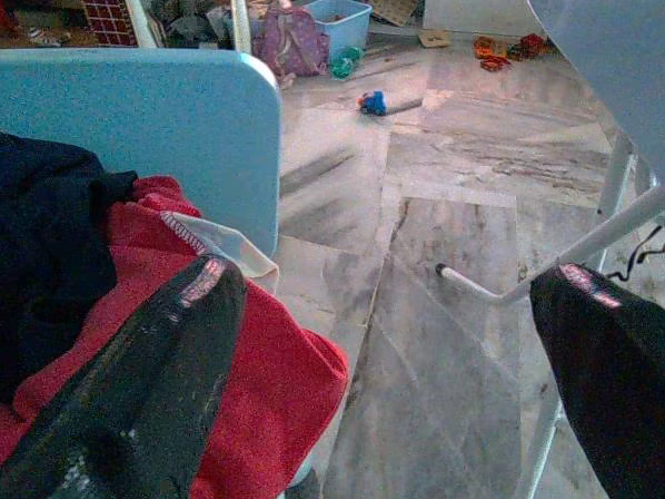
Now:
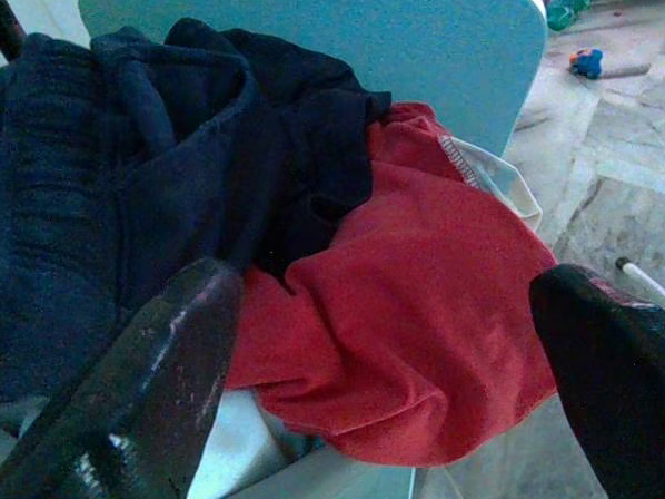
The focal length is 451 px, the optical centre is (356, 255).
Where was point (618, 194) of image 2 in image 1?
[424, 210]
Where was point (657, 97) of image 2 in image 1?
[434, 123]
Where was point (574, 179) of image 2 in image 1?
[385, 205]
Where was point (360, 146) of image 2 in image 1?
[95, 235]
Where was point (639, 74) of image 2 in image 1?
[416, 106]
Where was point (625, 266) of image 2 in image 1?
[443, 271]
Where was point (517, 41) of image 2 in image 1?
[253, 104]
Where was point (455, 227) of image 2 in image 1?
hidden
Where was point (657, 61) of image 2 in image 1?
[427, 95]
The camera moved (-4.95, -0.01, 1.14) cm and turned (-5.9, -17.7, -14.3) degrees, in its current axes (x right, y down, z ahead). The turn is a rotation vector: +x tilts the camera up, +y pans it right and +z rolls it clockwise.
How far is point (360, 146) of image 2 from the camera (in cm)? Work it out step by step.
Match in image 1: (95, 235)
Lens distortion: small
Without the rotation = (95, 235) rotated by (5.9, 17.7, 14.3) degrees = (270, 151)
Shift in x = 270 - 360 = -90 px
Pixels from centre = 270 - 356 = -86 px
Depth = (focal length * move right - pixels from centre * move ahead) / shift = (451 * (-4.95) - (-86) * 1.14) / (-90) = (-2232.45 - (-98.04)) / (-90) = -2134.41 / (-90) = 23.7 cm
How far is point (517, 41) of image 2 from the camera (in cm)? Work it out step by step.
Match in image 1: (253, 104)
Lens distortion: small
Without the rotation = (253, 104) rotated by (5.9, 17.7, 14.3) degrees = (439, 48)
Shift in x = 439 - 517 = -78 px
Pixels from centre = 439 - 356 = 83 px
Depth = (focal length * move right - pixels from centre * move ahead) / shift = (451 * (-4.95) - 83 * 1.14) / (-78) = (-2232.45 - 94.62) / (-78) = -2327.07 / (-78) = 29.8 cm
